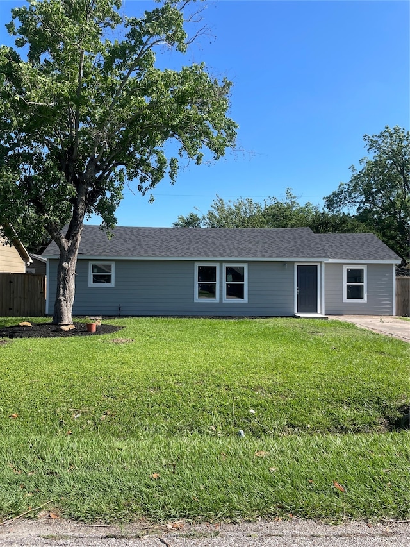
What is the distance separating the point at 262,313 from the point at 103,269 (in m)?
6.60

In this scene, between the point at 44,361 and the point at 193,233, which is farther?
the point at 193,233

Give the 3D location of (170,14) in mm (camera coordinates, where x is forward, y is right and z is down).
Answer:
(9852, -910, -6869)

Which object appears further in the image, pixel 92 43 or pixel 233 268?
pixel 233 268

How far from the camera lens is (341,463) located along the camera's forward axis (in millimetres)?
3316

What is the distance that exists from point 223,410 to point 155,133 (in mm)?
8486

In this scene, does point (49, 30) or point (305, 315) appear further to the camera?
point (305, 315)

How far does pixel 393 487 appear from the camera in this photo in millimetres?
2947

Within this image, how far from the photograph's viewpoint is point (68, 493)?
2.86 metres

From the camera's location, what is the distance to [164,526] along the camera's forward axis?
2510 millimetres

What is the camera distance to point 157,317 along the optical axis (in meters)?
14.2

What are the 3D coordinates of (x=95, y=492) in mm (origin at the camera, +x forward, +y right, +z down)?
(2857, -846, 1682)

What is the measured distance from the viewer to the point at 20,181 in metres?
10.5

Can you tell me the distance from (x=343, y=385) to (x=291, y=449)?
2062 millimetres

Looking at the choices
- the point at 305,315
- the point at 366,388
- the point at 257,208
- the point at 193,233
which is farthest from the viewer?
the point at 257,208

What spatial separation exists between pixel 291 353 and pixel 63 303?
6782 millimetres

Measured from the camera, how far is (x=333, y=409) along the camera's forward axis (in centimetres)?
472

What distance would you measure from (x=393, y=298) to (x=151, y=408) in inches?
559

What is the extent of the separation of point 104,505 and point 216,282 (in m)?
12.3

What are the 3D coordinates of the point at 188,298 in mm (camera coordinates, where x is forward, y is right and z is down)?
(14844, -679, 999)

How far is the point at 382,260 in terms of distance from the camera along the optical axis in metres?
15.7

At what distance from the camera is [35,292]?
14.7 meters

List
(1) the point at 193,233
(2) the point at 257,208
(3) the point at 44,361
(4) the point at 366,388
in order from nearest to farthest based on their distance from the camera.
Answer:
(4) the point at 366,388
(3) the point at 44,361
(1) the point at 193,233
(2) the point at 257,208
